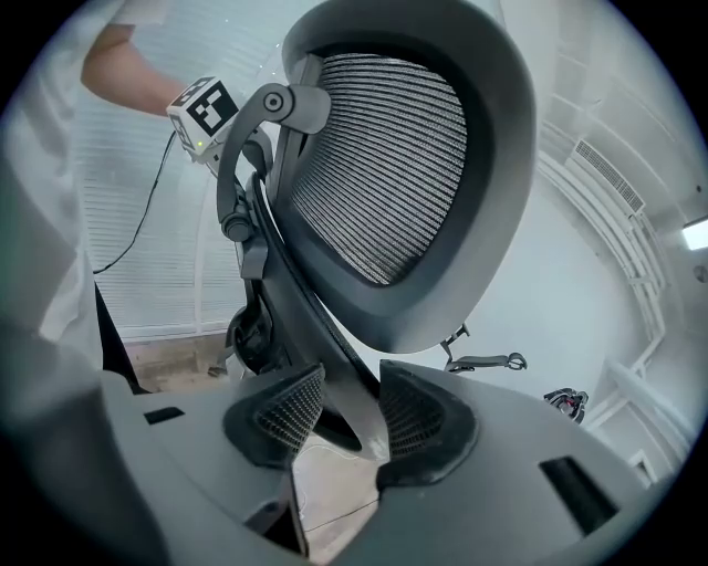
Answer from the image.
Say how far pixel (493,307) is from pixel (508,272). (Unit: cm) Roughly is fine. Roughly 45 cm.
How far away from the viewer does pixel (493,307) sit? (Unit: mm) Depth: 1593 mm.
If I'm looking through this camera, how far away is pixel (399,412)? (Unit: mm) Depth: 86 mm.
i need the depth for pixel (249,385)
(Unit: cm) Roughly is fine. Looks like 7 cm.
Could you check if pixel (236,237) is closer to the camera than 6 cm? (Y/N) N
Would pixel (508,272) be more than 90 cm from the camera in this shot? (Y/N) Y
